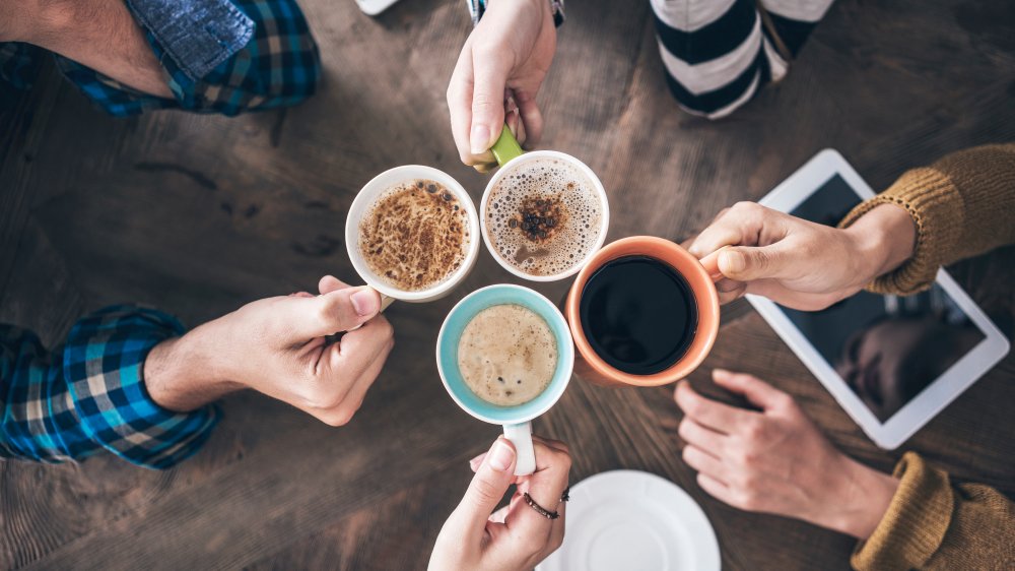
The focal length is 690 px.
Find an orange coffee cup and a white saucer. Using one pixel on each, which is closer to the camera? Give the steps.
Orange coffee cup: at (698, 291), depth ~ 42.2 cm
White saucer: at (634, 526), depth ~ 54.3 cm
Compare the depths: 42.2 < 54.3
Answer: orange coffee cup
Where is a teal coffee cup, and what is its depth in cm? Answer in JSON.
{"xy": [489, 409], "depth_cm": 43.3}
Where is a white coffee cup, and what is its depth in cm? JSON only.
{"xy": [518, 163], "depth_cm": 43.7}
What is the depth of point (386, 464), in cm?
57.0
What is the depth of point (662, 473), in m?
0.57
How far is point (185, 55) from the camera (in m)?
0.49
